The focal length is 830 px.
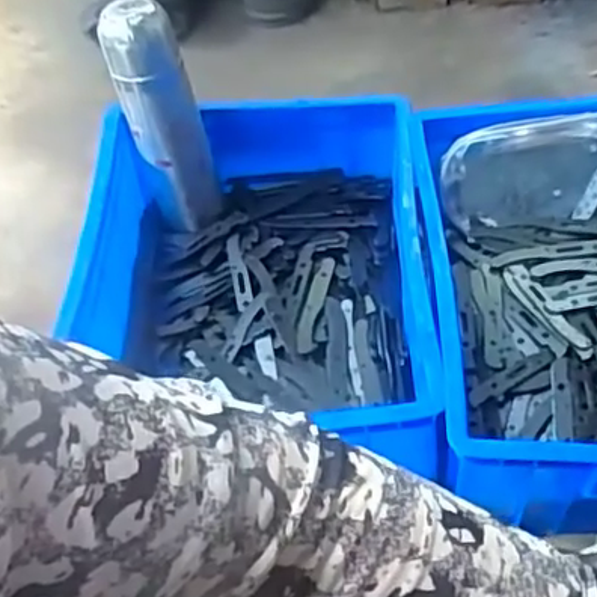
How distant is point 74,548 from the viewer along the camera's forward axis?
0.773 ft

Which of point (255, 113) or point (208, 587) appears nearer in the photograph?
point (208, 587)

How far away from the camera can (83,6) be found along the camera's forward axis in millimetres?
2317

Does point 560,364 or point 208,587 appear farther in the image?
point 560,364

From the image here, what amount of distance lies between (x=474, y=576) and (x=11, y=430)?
6.67 inches

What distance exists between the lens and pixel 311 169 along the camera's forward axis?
0.91 meters

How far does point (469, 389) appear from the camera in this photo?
26.70 inches

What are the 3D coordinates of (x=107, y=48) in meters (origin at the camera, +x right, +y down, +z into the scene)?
(-0.160, -0.212, 0.738)

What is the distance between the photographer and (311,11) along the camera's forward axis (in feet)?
7.66

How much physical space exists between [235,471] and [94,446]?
50 mm

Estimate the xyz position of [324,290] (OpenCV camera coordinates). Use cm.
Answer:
(2.6, -0.8, 80.9)

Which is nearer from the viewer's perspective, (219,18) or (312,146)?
(312,146)

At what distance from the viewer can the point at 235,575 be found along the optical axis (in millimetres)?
273

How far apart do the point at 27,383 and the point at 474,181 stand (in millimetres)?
653

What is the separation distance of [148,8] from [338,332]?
1.070ft

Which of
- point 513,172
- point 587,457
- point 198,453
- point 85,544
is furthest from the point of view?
point 513,172

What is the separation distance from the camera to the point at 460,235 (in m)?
0.81

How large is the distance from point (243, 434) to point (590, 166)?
61.8cm

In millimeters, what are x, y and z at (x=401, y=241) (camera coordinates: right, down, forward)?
(90, -49, 717)

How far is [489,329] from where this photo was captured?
72.2 centimetres

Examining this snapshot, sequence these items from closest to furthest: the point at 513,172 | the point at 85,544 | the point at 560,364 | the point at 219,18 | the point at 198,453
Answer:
the point at 85,544, the point at 198,453, the point at 560,364, the point at 513,172, the point at 219,18

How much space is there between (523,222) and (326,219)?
7.99 inches

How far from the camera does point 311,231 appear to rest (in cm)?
85.5
